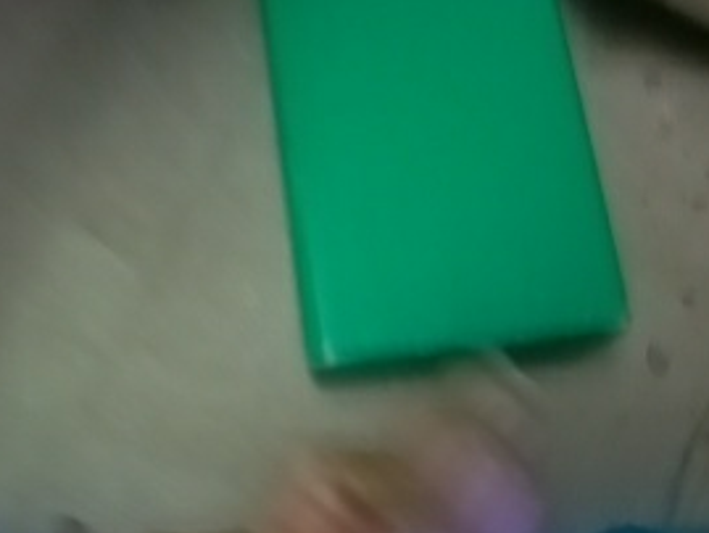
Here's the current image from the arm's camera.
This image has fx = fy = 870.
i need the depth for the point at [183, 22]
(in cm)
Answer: Maybe 10.1 centimeters.
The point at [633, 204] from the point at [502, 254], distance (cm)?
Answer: Best guess: 2.6 centimeters.
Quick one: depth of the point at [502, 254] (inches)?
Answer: Maybe 3.2 inches.
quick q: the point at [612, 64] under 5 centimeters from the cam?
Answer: No
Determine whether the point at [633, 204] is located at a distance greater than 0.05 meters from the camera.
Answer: Yes
